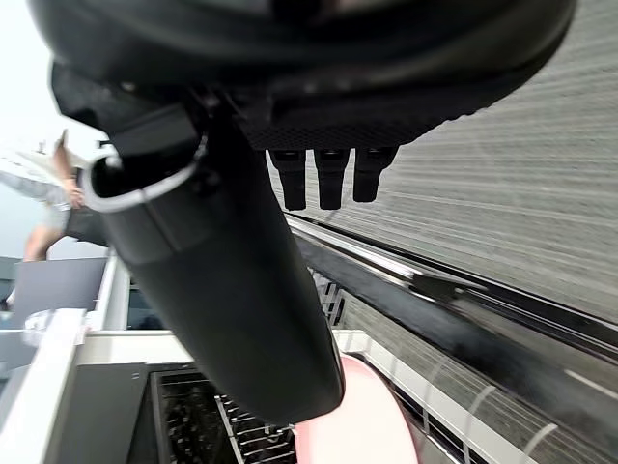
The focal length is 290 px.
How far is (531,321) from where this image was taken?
5.05 inches

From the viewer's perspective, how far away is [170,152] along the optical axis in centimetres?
4.6

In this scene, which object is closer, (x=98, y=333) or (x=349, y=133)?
(x=349, y=133)

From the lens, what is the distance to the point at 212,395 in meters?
0.481

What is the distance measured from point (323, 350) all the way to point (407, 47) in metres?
0.065

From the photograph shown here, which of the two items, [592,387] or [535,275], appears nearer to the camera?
[592,387]

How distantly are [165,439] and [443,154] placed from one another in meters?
0.881

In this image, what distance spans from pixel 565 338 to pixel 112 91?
0.164 m

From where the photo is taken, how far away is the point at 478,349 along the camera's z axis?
0.429 feet

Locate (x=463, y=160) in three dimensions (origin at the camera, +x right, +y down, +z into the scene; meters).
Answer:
(0.402, -0.203, 0.776)

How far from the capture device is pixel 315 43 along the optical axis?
4.0 centimetres

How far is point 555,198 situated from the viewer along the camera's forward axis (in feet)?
1.937

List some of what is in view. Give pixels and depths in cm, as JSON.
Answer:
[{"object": "pink plate", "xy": [358, 425], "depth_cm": 30.4}]

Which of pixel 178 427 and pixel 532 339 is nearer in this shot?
pixel 532 339

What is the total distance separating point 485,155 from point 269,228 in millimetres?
829

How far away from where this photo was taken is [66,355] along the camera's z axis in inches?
16.42

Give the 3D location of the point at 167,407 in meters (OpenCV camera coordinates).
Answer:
(-0.211, 0.247, 0.426)

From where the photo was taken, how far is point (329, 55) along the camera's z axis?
0.042 metres
